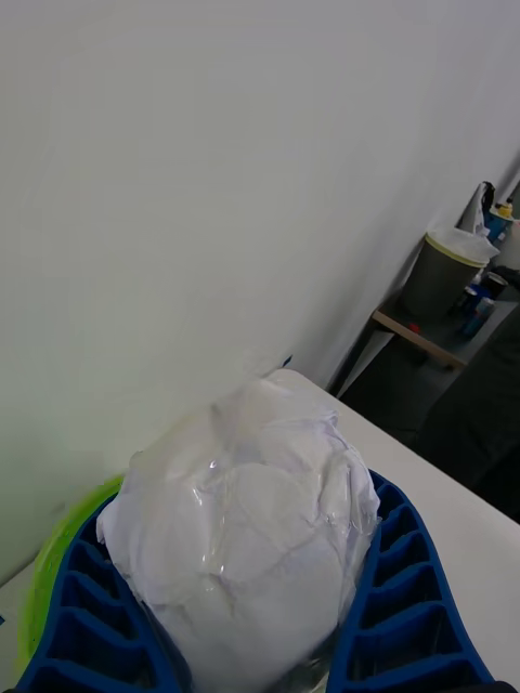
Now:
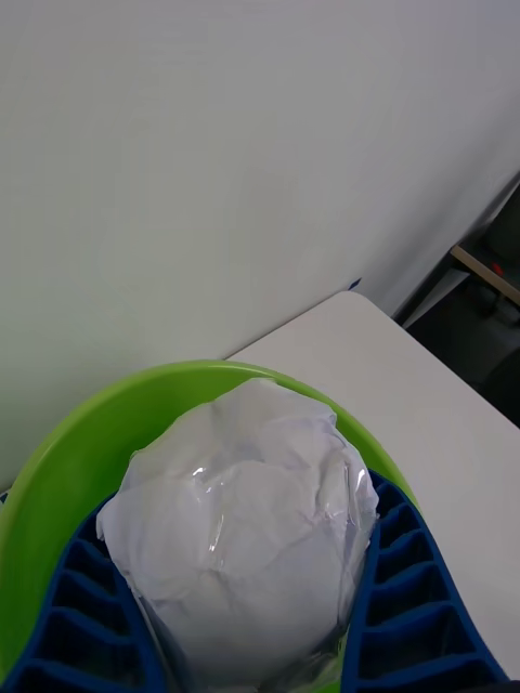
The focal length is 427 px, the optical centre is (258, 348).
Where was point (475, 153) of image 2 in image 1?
[369, 245]
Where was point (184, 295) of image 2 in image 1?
[137, 400]
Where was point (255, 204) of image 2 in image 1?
[188, 324]
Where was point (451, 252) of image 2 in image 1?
[373, 317]
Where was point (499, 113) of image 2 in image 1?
[381, 215]
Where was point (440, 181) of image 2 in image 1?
[344, 270]
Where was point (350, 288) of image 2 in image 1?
[283, 366]
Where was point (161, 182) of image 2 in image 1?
[114, 327]
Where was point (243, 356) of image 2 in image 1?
hidden
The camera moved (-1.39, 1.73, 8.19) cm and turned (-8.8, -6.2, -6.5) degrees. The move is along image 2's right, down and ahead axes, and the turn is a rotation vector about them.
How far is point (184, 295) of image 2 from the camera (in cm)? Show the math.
In image 1: (137, 400)
Lens distortion: small
Corrected for the turn = (137, 400) rotated by (8.8, 6.2, 6.5) degrees = (185, 323)
Parallax in y = 323 - 295 = 28 px
Pixels from centre = 323 - 348 = -25 px
Depth = (focal length * move down - pixels from centre * move ahead) / parallax = (427 * 1.73 - (-25) * 8.19) / 28 = (738.71 - (-204.75)) / 28 = 943.46 / 28 = 33.7 cm
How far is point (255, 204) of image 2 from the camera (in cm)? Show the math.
In image 1: (188, 324)
Lens distortion: small
Corrected for the turn = (188, 324) rotated by (8.8, 6.2, 6.5) degrees = (241, 253)
Parallax in y = 253 - 204 = 49 px
Pixels from centre = 253 - 348 = -95 px
Depth = (focal length * move down - pixels from centre * move ahead) / parallax = (427 * 1.73 - (-95) * 8.19) / 49 = (738.71 - (-778.05)) / 49 = 1516.76 / 49 = 31.0 cm
